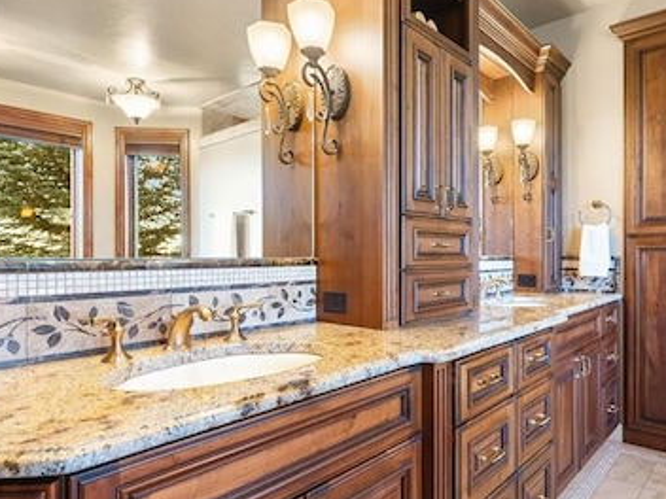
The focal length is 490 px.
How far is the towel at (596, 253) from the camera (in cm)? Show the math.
Edge pixels: (597, 223), (596, 278)
Actual size ≈ 32.6 cm
Size in pixels = √((597 - 596)² + (278 - 223)²) = 55 px
Distance = focal length · actual size / size in pixels = 490 · 32.6 / 55 = 290.4 cm
